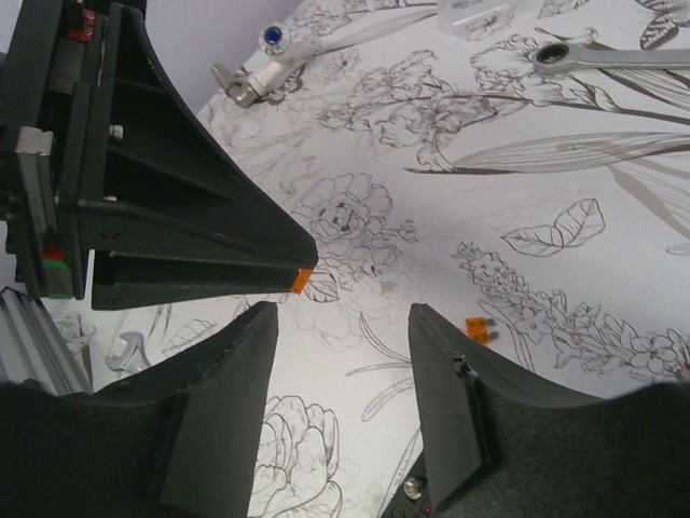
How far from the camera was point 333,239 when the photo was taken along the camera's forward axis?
37.2 centimetres

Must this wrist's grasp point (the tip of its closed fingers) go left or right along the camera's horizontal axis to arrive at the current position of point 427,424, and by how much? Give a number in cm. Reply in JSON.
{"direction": "right", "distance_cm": 2.7}

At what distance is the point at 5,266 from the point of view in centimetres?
54.9

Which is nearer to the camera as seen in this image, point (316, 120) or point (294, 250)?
point (294, 250)

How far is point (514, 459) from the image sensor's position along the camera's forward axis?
0.187 feet

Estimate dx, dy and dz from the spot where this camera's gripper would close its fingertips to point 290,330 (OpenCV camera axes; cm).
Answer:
(-4.0, 3.7, 18.9)

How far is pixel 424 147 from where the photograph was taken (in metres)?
0.385

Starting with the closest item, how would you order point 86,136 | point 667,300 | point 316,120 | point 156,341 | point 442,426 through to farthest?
point 442,426
point 86,136
point 667,300
point 156,341
point 316,120

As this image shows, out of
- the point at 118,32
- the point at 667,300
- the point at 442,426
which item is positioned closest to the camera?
the point at 442,426

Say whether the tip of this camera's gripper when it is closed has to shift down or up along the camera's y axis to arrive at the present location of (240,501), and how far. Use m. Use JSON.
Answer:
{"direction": "down", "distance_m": 0.040}

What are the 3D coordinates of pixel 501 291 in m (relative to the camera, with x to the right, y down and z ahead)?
(0.102, 0.020, 0.281)

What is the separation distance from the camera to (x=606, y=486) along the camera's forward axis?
4.3 centimetres

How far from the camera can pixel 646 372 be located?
0.733ft

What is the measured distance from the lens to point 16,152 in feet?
0.339

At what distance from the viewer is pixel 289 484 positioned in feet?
0.896

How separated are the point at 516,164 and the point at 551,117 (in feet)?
0.175

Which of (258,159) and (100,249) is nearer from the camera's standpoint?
(100,249)

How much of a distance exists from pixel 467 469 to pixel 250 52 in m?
0.731

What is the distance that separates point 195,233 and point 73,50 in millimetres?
82

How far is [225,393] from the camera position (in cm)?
8.8

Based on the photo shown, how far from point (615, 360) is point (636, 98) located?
20.8 cm

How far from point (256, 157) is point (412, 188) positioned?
0.217 m

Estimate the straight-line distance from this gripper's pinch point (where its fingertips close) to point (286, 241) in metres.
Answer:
0.034

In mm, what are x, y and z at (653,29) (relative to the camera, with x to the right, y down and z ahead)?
(249, -189, 342)

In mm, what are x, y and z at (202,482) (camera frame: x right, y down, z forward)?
(-26, 40, 75)

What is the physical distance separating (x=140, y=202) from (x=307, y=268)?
64mm

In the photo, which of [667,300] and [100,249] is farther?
[667,300]
